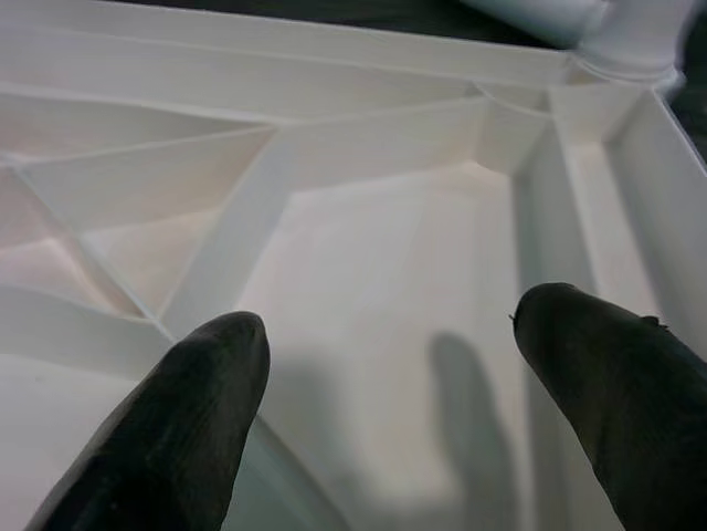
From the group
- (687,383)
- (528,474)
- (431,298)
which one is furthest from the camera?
(431,298)

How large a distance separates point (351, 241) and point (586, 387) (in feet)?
0.363

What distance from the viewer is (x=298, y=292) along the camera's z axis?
15.6cm

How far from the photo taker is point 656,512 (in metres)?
0.062

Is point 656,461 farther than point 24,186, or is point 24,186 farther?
point 24,186

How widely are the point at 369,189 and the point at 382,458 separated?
0.119 metres

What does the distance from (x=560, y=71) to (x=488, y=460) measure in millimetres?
214

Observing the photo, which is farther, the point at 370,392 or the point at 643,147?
the point at 643,147

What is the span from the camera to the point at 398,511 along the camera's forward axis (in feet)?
0.352

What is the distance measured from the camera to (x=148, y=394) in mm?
66

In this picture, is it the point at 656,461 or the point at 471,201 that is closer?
the point at 656,461

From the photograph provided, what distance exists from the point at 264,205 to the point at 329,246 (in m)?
0.030

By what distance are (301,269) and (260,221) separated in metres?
0.026

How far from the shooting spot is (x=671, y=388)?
0.203 ft

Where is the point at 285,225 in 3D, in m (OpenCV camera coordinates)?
(-0.029, -0.016, 0.181)

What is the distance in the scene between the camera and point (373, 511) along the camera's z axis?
107 millimetres

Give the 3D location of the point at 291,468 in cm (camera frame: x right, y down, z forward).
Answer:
(-1.7, 5.1, 11.2)

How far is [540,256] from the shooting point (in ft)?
0.571

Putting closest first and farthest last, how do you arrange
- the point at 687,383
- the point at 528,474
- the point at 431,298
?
the point at 687,383, the point at 528,474, the point at 431,298

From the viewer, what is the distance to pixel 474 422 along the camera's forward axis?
0.123 m

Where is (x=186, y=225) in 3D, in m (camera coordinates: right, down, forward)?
(-0.070, -0.016, 0.181)

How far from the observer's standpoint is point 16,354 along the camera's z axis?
0.129 m

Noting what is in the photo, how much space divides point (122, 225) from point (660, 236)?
21.3 cm
